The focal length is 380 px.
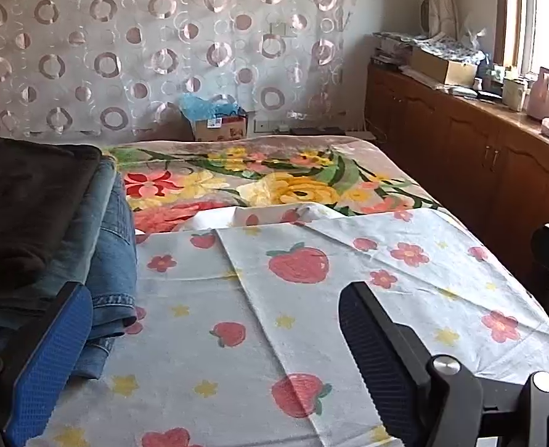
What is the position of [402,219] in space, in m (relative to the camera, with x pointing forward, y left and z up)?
(0.570, -0.200, 0.004)

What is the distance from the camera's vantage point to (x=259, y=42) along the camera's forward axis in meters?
1.949

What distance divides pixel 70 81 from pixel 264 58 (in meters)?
1.094

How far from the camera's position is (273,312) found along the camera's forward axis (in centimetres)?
39.5

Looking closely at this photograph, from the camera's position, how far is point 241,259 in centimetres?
46.4

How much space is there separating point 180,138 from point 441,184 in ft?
4.731

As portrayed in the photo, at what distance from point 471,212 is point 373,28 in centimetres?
125.6

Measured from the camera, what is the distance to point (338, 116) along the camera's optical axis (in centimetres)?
230.6

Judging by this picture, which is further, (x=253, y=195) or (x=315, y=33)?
(x=315, y=33)

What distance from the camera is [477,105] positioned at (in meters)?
1.509

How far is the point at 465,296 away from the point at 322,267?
0.186 metres

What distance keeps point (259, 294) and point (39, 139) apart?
2016mm

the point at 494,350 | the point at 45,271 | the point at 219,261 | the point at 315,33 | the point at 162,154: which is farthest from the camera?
the point at 315,33

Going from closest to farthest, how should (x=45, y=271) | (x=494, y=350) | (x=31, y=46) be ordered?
1. (x=45, y=271)
2. (x=494, y=350)
3. (x=31, y=46)

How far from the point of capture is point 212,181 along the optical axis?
4.042 ft

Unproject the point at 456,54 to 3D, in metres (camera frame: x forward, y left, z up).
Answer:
(1.716, -1.004, 0.857)

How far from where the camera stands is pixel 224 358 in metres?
0.336

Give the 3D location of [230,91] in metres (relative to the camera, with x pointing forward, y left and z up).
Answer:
(2.051, 0.236, 0.740)

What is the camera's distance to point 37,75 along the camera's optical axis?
165.6 centimetres

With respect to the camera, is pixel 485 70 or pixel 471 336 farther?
pixel 485 70

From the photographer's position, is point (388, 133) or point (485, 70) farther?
point (388, 133)

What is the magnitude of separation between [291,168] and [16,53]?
160.2 cm

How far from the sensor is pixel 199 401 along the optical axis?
293 millimetres
